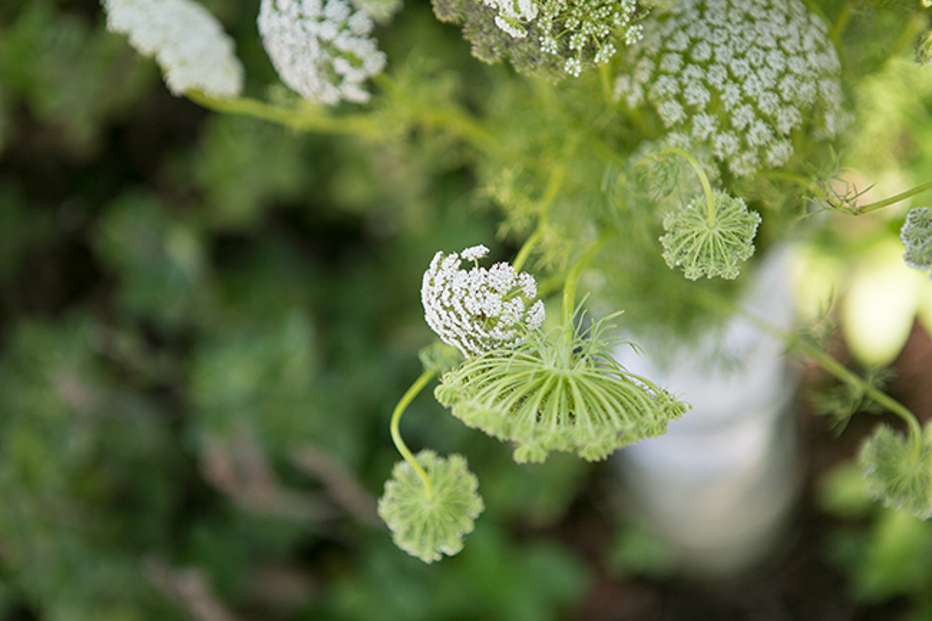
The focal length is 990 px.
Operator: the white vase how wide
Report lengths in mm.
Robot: 109mm
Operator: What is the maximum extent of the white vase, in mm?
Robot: 200mm
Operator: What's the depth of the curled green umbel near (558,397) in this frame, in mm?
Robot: 272mm
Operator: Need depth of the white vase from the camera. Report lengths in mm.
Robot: 582mm
